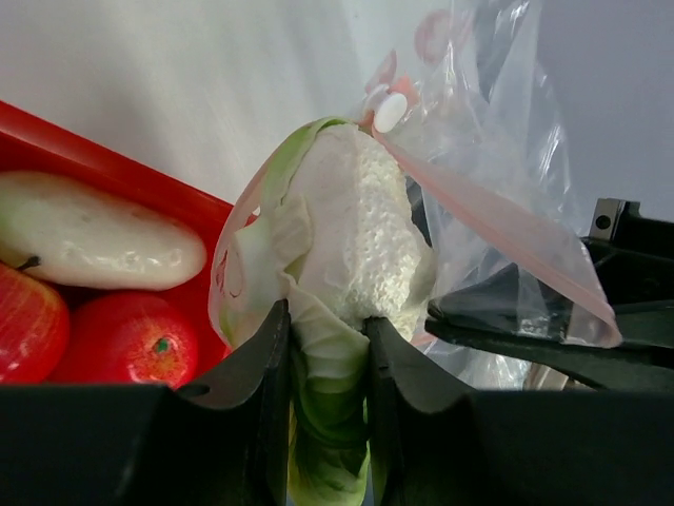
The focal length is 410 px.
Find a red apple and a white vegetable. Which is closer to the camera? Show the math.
Red apple: pixel (34, 311), depth ~ 17.9 cm
White vegetable: pixel (90, 237), depth ~ 20.8 cm
Depths: 17.9 < 20.8
Closer to the camera: red apple
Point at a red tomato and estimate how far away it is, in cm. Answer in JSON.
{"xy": [130, 337], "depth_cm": 22.1}
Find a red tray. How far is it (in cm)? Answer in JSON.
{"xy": [34, 144], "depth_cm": 17.0}
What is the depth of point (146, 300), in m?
0.24
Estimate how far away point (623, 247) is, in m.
0.17
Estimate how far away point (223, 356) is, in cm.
26.5
